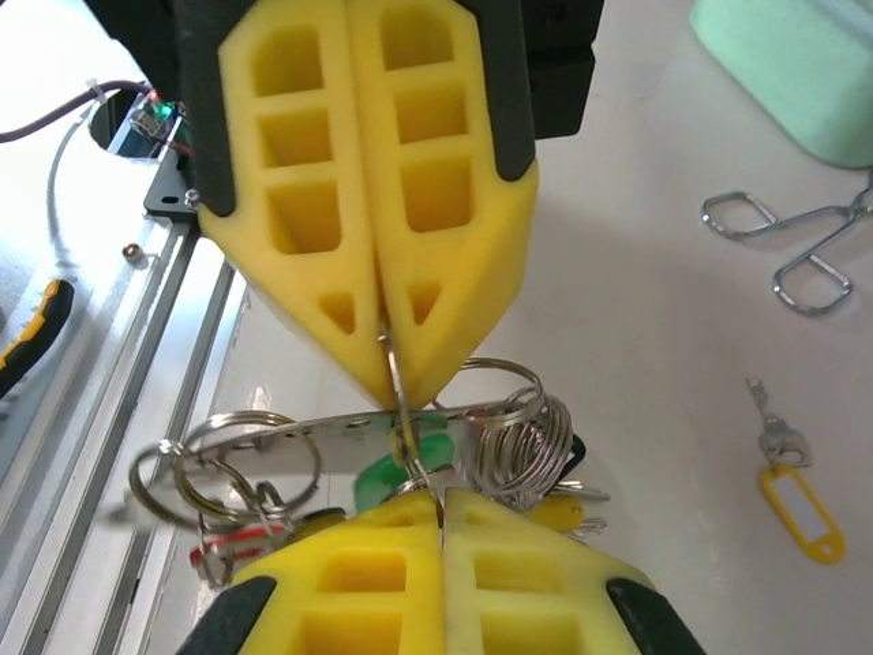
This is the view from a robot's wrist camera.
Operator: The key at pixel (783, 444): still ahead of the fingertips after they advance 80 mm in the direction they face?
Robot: yes
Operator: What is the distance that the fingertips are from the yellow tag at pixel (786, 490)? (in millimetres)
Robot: The gap is 250 mm.
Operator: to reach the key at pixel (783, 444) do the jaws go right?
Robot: yes
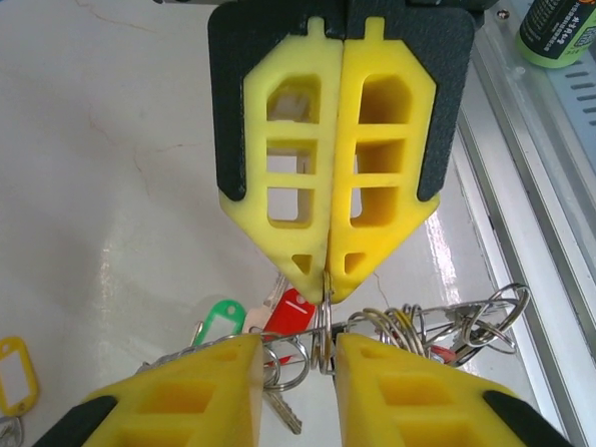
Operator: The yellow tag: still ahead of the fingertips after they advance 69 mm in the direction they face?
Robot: yes
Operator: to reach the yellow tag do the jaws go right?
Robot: no
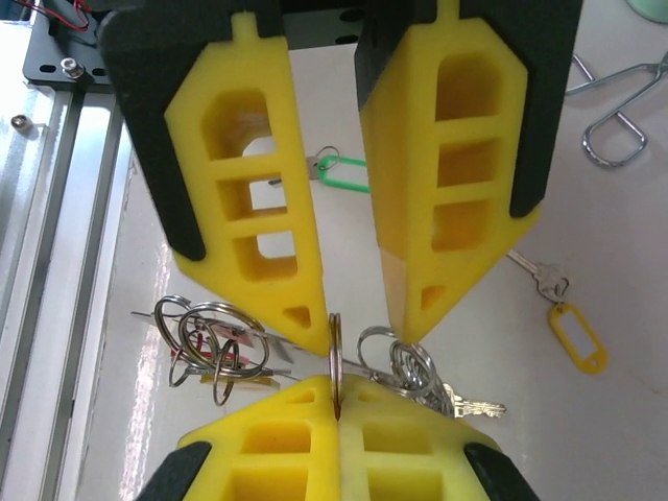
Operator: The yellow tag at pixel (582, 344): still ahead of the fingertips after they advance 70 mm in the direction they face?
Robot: yes
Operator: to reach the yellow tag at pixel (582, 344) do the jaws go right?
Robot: yes
